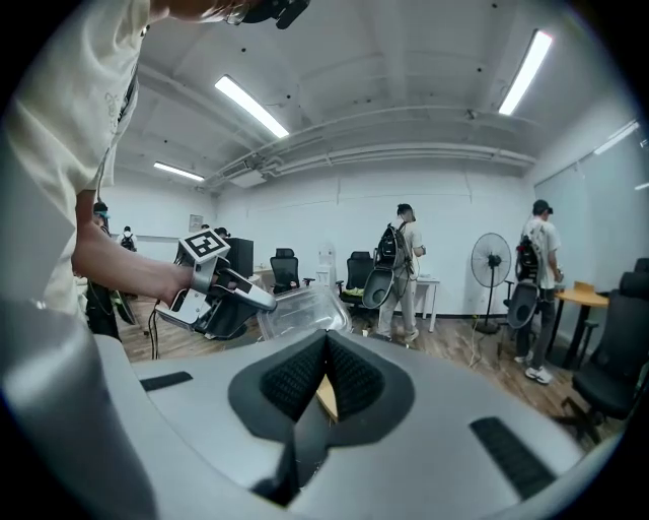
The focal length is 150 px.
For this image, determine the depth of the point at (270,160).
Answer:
About 108.0 in.
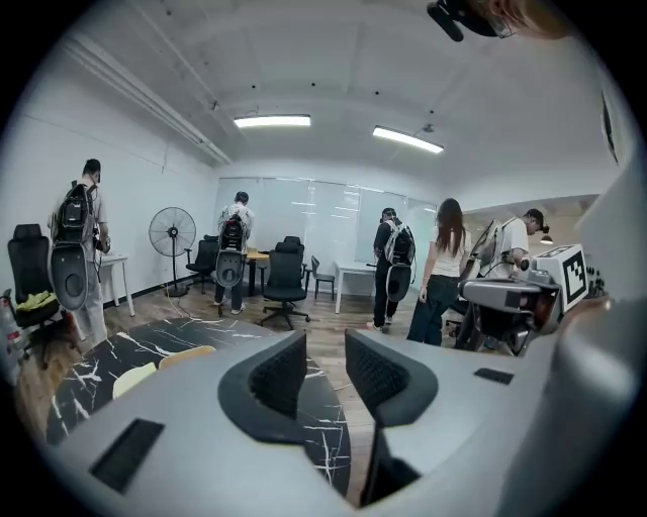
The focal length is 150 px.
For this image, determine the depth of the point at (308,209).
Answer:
About 118.5 in.
